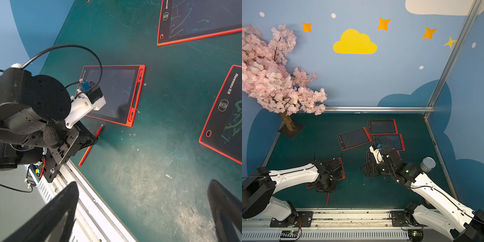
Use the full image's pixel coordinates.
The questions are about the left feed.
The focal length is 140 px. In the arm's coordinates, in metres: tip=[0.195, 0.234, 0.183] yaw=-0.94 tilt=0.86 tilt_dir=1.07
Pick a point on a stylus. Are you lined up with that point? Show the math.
Stylus: at (85, 155)
Where the gripper would land if it went straight down: (185, 172)
Offset right in the picture ~ -0.247 m
Offset up in the picture ~ 0.028 m
Picture right, in the arm's axes = (cos(yaw), sin(yaw)) = (cos(-0.94), sin(-0.94)) = (0.590, -0.808)
Picture up, in the arm's axes = (-sin(yaw), cos(yaw)) = (0.808, 0.590)
Move = offset right * picture right + offset up * picture up = -0.247 * (0.590, -0.808) + 0.028 * (0.808, 0.590) = (-0.123, 0.216) m
Target = tip + move = (0.195, 0.234) + (-0.123, 0.216) = (0.072, 0.450) m
Length of the move = sqrt((-0.123)**2 + 0.216**2) = 0.249 m
Lined up (within 0.02 m)? 0.249 >= 0.02, so no
